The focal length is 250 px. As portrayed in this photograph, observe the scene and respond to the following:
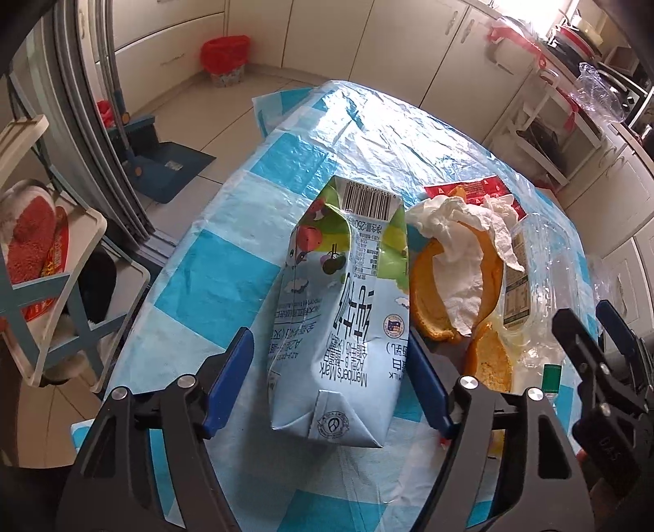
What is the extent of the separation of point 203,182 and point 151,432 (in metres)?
0.748

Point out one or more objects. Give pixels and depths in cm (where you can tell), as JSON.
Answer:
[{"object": "white shelf cart", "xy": [86, 240]}, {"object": "blue dustpan", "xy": [171, 164]}, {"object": "light-blue milk carton", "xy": [339, 319], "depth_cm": 9.5}]

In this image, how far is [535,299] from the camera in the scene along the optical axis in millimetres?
118

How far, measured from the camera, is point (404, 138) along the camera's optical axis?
0.238 metres

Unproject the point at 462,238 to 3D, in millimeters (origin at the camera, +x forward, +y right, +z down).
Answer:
(133, 81, -17)

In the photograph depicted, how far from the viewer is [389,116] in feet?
0.826

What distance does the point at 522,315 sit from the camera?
0.124 m

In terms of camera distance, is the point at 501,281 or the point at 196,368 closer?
the point at 196,368

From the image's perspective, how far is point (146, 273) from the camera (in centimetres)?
36.4

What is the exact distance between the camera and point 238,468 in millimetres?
90

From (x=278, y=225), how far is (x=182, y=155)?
2.613ft

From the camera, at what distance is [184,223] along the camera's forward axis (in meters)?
0.614

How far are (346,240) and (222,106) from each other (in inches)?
44.79

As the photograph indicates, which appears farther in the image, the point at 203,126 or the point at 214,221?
the point at 203,126

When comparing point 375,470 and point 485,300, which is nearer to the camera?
point 375,470

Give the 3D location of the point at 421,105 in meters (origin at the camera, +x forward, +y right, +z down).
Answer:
(0.970, 0.466, -0.776)

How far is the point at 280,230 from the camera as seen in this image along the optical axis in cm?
15.6

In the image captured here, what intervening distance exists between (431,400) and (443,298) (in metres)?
0.068
